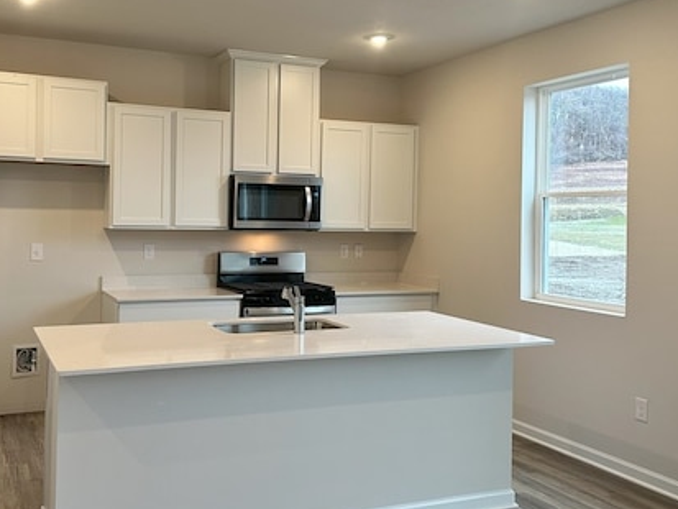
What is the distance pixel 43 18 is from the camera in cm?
410

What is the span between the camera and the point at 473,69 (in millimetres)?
5080

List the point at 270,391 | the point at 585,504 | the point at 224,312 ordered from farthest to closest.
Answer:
the point at 224,312, the point at 585,504, the point at 270,391

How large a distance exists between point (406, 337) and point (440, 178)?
2439 millimetres

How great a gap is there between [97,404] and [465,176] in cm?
335

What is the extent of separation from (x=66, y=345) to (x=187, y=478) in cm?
72

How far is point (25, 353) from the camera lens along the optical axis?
15.3 feet

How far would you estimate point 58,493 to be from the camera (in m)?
2.56

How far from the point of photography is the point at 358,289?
5.37m

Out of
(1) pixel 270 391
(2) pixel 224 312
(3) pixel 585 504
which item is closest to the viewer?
(1) pixel 270 391

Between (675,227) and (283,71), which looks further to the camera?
(283,71)

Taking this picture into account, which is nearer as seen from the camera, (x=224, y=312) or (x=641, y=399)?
(x=641, y=399)

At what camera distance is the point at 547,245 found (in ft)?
15.3

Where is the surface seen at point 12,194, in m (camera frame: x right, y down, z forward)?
(-2.22, -0.40, 4.57)

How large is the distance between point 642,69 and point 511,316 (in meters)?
1.73

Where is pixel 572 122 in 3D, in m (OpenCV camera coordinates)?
(1.43, -0.82, 4.46)

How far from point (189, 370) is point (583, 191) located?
2.71 meters

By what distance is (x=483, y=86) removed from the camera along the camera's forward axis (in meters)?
4.99

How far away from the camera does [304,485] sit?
3.06 metres

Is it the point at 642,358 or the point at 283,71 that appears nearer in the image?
the point at 642,358

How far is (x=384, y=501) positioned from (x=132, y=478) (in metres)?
1.16

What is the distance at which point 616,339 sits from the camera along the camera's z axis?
13.4 ft

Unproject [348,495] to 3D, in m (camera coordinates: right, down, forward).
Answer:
(0.04, 1.05, 3.16)
